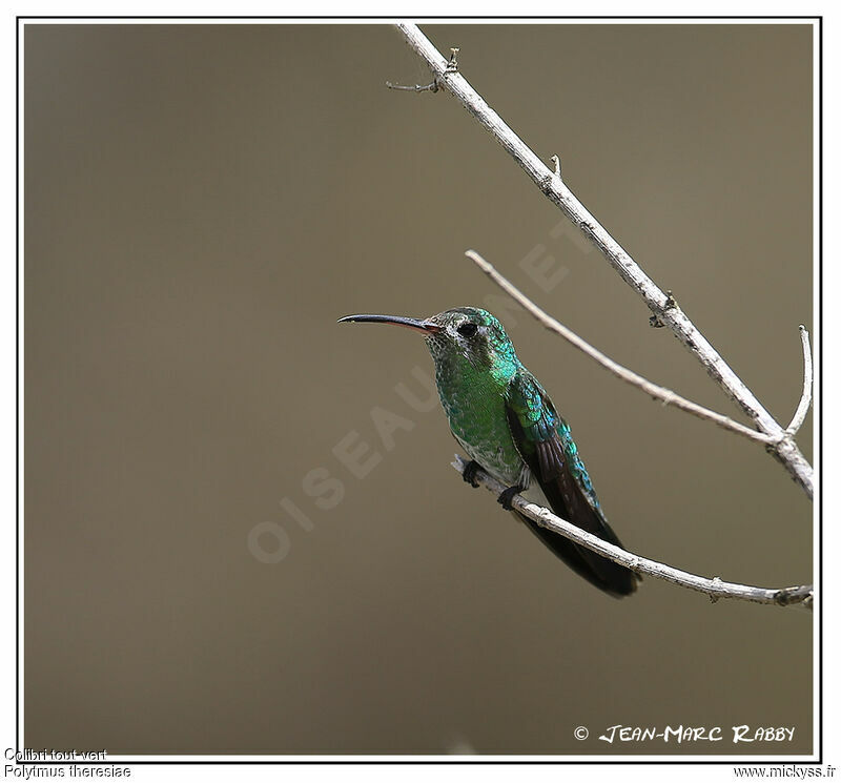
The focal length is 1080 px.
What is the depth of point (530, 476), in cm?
24.2
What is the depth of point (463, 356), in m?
0.23
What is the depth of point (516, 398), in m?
0.24
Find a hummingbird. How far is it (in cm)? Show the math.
Pixel: (513, 433)
Edge pixels: (433, 315), (624, 595)
Apparent span = √((624 − 433)² + (595 − 315)²) = 339 px
Real span ≈ 7.5 cm
Depth = focal length × real span ÷ apparent span = 1080 × 7.5 ÷ 339 = 23.9 cm
